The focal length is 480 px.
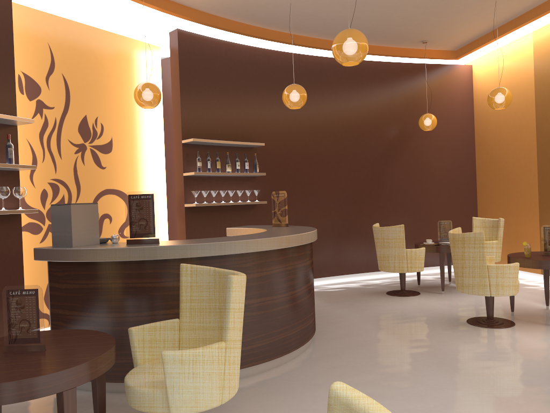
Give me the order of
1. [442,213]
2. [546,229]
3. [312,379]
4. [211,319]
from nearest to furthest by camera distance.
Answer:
[211,319], [312,379], [546,229], [442,213]

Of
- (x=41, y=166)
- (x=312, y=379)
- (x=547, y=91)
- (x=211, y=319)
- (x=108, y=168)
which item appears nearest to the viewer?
(x=211, y=319)

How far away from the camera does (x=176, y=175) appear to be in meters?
6.60

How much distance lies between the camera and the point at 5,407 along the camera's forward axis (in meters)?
3.40

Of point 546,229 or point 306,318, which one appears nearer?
point 306,318

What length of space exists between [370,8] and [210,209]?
140 inches

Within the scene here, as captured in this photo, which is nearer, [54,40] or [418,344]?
[418,344]

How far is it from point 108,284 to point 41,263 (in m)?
2.60

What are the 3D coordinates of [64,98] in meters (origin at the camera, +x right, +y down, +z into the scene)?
(-2.63, -1.35, 5.94)

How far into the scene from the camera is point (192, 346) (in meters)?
2.96

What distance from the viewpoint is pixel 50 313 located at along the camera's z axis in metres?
3.78

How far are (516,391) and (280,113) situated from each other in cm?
534

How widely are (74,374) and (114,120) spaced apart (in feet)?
16.2

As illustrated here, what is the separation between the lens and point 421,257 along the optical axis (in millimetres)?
6584

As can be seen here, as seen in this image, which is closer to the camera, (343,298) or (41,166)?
(41,166)

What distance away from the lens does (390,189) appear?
846 centimetres

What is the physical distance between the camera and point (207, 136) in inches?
267

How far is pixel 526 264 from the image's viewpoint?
16.5 feet

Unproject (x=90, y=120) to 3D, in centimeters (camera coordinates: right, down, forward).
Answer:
(-241, -112, 623)

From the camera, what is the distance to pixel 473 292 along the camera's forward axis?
4911 mm

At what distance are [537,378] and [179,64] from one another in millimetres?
5434

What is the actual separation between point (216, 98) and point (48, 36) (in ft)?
7.41

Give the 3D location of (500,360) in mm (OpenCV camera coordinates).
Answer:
(1875, 1278, 3954)
